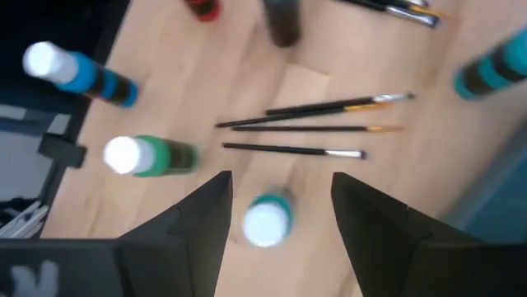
(1) Looking at this image, if the gripper moves 5 centimeters forward, will the fingertips stop short of the teal white-capped bottle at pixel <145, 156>? Yes or no?
Solution: yes
(2) Imagine someone sliding the teal white-capped bottle over to the white cap at pixel <266, 221>. Right or left, in the image?
Solution: right
(3) can you tell me if the teal white-capped bottle is down or up from the white cap at pixel <266, 221> in the picture?
Solution: up
